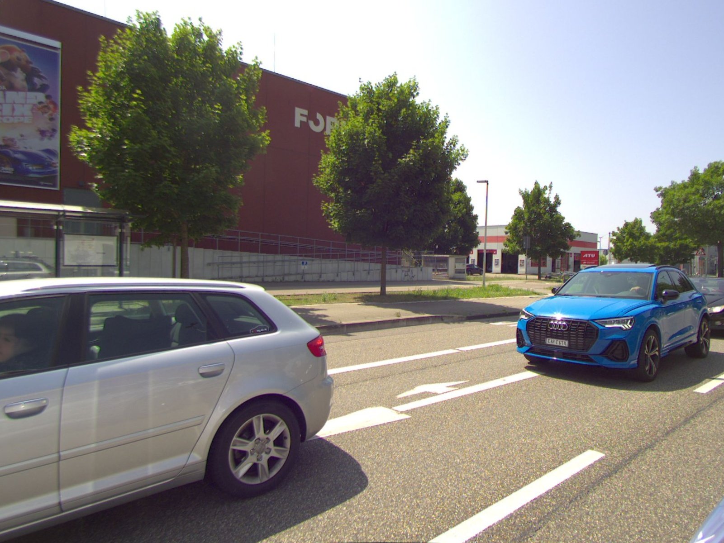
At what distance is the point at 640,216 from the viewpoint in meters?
53.4

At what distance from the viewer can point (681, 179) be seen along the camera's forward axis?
123ft

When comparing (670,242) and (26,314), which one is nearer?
(26,314)

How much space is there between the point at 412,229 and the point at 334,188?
3916 mm

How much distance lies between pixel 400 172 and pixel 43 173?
53.5 feet

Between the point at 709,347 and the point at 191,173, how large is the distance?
42.6 ft

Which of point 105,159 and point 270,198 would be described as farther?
point 270,198

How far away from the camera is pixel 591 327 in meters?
5.88

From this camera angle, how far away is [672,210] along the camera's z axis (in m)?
35.8

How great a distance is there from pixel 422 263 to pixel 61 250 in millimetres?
27247

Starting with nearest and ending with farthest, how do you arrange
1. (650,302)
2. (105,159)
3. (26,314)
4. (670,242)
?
(26,314), (650,302), (105,159), (670,242)

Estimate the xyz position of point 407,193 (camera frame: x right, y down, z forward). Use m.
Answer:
(1.88, -3.02, 18.10)

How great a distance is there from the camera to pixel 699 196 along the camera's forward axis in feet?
109

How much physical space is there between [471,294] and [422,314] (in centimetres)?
702

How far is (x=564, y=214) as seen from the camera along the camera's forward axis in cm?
3883

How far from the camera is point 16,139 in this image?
1998 centimetres

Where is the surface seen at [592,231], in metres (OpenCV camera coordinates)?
(39.32, -6.54, 74.73)

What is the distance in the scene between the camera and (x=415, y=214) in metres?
16.3

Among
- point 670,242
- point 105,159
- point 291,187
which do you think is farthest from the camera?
point 670,242

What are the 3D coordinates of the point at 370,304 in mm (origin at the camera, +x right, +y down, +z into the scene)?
(299, 1038, 14694)

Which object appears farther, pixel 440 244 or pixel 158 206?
pixel 440 244

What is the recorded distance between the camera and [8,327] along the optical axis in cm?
256

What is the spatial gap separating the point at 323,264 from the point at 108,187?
55.5 ft
